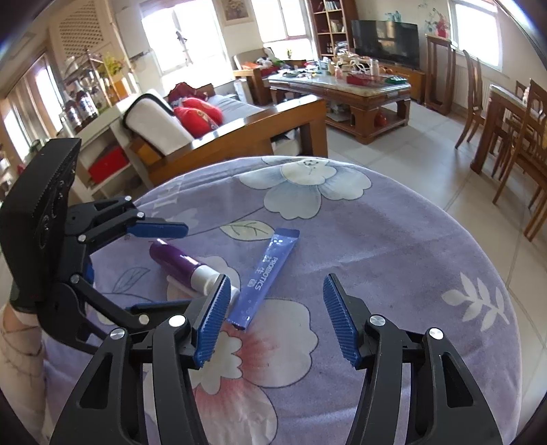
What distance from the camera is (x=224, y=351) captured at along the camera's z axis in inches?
5.12

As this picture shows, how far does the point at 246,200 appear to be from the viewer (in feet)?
0.723

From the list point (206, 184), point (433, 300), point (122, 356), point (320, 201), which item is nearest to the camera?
point (122, 356)

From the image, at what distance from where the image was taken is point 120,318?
0.099 metres

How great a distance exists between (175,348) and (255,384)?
0.268 ft

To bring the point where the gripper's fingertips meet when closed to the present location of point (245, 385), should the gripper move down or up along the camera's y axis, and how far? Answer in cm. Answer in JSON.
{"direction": "down", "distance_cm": 6.7}

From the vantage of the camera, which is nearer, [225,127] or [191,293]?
[191,293]

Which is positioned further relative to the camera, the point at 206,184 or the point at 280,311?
the point at 206,184

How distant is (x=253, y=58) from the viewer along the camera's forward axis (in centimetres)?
244.7

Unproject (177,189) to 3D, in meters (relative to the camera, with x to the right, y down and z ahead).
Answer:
(-0.127, -0.053, 0.257)

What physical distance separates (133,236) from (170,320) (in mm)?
204

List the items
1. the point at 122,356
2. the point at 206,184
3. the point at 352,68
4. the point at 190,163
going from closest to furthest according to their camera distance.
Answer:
1. the point at 122,356
2. the point at 206,184
3. the point at 190,163
4. the point at 352,68

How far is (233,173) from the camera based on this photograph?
0.251 metres

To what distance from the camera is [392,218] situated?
0.165 m

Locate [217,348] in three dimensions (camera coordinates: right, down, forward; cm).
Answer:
(-4.0, 8.5, 13.2)

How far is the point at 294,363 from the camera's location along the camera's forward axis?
11.7cm

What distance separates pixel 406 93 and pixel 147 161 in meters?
2.056

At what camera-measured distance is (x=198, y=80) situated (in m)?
2.404

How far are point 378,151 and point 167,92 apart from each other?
2.813 metres

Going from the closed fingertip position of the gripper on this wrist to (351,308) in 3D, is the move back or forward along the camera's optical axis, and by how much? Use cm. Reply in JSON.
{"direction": "back", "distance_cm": 4.3}

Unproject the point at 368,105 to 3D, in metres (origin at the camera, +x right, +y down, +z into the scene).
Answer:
(0.677, -0.888, 1.221)

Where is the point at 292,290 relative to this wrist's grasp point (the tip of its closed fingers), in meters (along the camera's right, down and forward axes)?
(0.013, 0.008, 0.022)

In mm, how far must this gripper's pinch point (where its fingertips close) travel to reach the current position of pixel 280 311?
26

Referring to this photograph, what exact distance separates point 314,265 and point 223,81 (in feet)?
11.271

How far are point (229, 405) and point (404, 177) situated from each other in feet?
4.879

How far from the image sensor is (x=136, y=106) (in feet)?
1.843

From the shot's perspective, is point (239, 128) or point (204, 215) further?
point (239, 128)
